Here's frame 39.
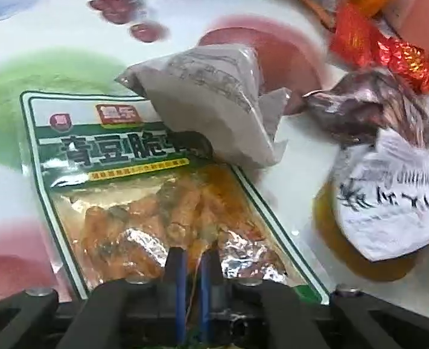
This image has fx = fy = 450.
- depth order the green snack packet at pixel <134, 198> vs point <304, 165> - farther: point <304, 165>
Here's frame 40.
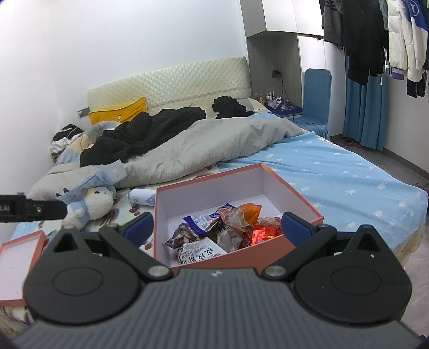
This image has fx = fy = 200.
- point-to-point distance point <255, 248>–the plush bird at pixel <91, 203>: 22.5in
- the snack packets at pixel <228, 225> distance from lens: 19.3in
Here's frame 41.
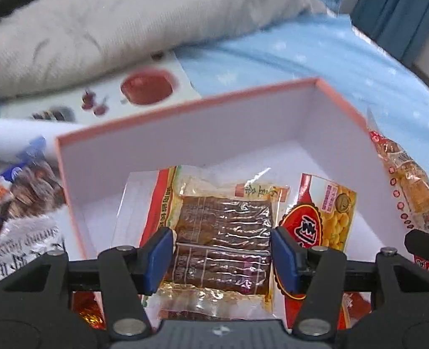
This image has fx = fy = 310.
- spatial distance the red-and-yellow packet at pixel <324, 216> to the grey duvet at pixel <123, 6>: 20.7in
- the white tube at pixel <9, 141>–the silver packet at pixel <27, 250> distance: 6.4in
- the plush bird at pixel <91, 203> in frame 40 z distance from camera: 23.0in
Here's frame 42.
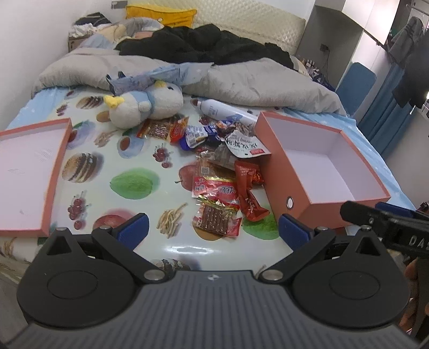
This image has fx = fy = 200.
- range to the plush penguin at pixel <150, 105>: 19.6in
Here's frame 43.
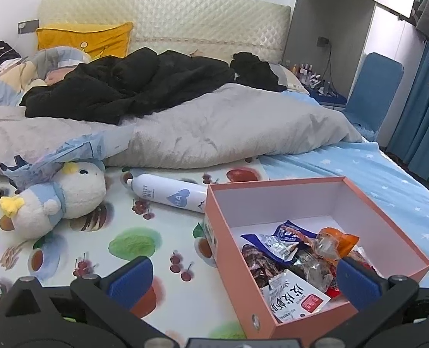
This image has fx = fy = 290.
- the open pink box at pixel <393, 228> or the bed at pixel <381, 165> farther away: the bed
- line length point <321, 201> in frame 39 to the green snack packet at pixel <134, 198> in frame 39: 3.9in
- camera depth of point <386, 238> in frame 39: 7.8in
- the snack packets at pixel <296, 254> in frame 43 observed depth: 20.0in
